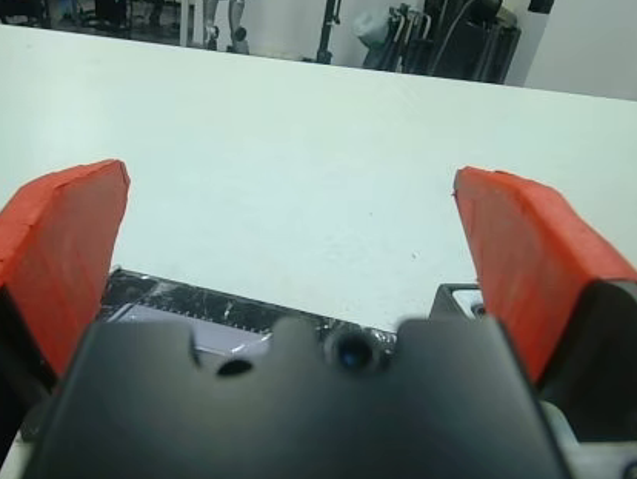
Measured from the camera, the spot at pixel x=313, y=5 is 255.1 centimetres away.
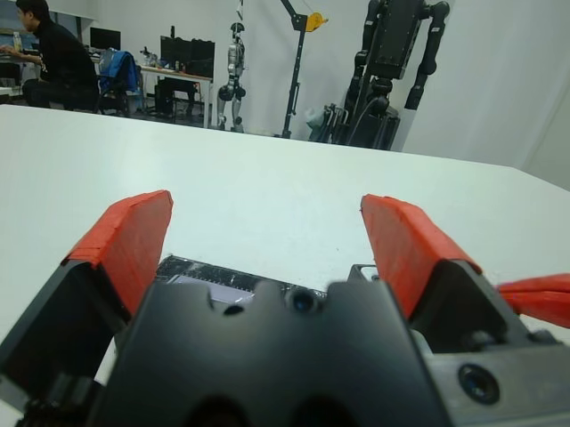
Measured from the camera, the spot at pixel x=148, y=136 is 48.5 centimetres away.
